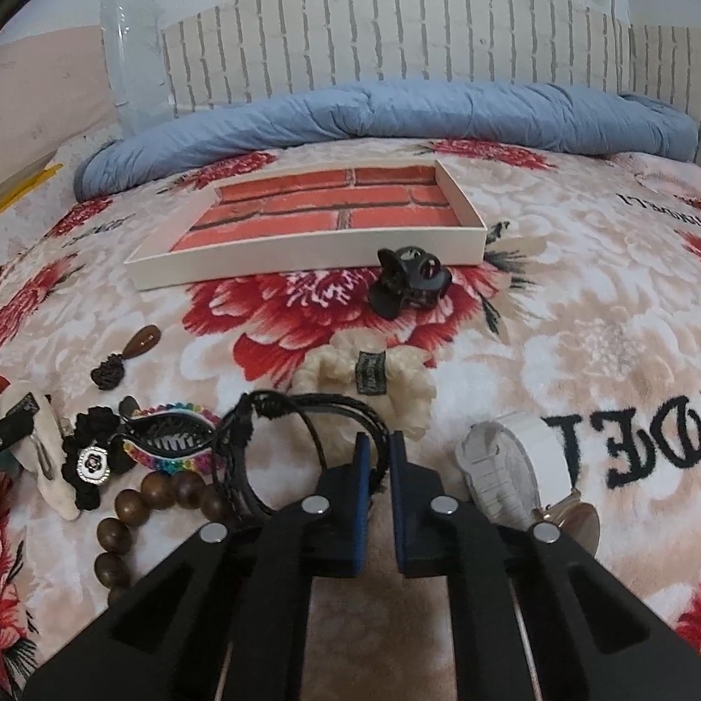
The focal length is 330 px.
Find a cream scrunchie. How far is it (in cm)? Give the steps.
Location: (370, 377)
Edges: (308, 352), (432, 401)
Apparent span = √((432 − 308)² + (401 − 352)²) = 133 px
Actual span ≈ 6.3 cm
Depth = focal length × actual span / apparent span = 330 × 6.3 / 133 = 15.6 cm
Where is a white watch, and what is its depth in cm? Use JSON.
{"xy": [506, 469], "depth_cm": 14.0}
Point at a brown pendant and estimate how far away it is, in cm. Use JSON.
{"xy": [144, 339], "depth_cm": 21.4}
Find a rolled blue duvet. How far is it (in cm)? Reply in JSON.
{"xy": [376, 118], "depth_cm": 64.6}
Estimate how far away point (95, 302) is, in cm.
25.6
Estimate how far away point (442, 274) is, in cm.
21.5
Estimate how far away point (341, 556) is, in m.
0.065
